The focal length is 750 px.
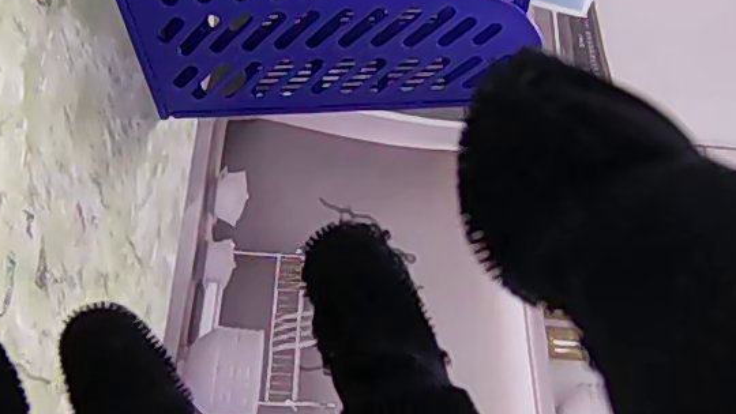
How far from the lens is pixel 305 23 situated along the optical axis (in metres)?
0.562

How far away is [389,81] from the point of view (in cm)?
61.5

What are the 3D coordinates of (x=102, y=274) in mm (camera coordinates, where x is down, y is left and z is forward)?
(44, 171, 467)

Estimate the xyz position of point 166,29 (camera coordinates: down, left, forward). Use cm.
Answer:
(-13.0, 14.9, 55.8)

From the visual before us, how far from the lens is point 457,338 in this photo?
0.776 m

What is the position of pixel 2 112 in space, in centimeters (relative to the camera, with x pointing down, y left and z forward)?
(-4.4, 17.3, 34.7)

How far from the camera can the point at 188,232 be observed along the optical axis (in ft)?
2.731

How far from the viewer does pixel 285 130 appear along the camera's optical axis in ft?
3.257

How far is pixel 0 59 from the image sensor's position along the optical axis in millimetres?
351

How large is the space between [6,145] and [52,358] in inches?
4.54

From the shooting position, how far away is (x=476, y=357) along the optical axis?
760 millimetres

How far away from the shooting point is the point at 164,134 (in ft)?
2.092

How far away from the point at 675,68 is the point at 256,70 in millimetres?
768

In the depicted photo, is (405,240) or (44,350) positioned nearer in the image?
(44,350)

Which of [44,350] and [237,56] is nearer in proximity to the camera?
[44,350]

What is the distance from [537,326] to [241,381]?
0.316 m

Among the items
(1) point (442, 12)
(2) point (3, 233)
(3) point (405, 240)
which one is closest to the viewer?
(2) point (3, 233)

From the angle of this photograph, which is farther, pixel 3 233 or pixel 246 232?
pixel 246 232

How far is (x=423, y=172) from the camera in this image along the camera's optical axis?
96.2cm

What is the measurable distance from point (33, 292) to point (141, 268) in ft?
0.590

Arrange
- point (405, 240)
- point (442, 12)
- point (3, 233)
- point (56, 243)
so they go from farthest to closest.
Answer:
point (405, 240)
point (442, 12)
point (56, 243)
point (3, 233)

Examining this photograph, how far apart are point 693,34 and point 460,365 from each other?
0.732 m

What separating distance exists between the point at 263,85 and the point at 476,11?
6.90 inches
